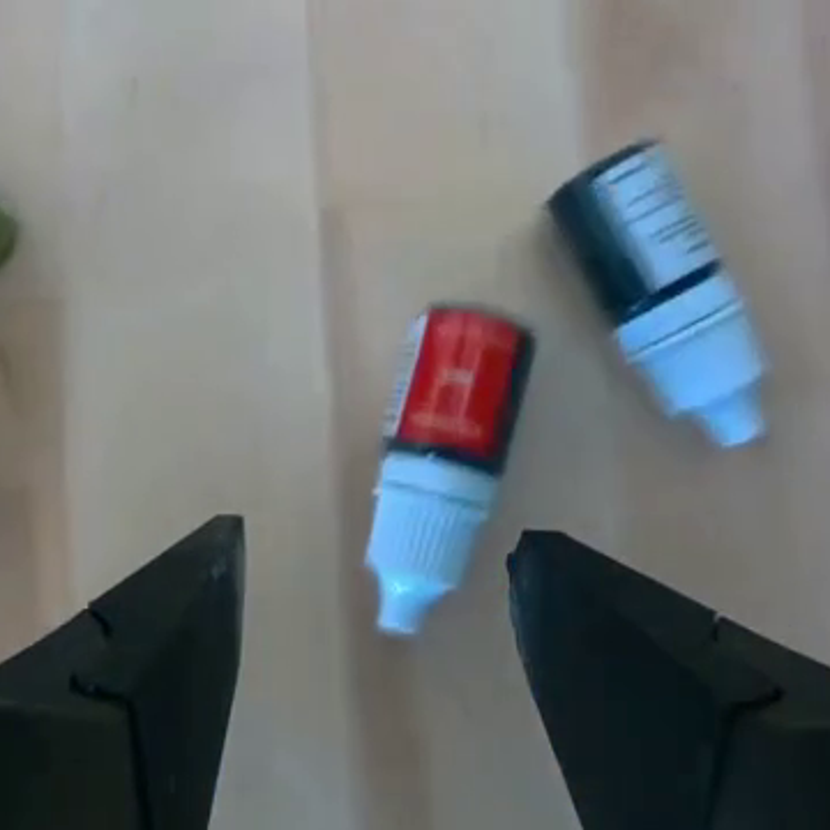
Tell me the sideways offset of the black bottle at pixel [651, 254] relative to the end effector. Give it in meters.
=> From here, 0.042 m to the right.
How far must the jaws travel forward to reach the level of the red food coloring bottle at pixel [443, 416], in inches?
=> Estimated 0.4 in.
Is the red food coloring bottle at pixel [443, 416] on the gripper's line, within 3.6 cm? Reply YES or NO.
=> YES
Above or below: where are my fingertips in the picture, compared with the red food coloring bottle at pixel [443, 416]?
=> In the picture, the fingertips are below the red food coloring bottle at pixel [443, 416].
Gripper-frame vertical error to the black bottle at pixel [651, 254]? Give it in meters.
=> You'd move 0.040 m up.
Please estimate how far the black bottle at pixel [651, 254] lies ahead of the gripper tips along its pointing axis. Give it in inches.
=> Something like 0.8 in.
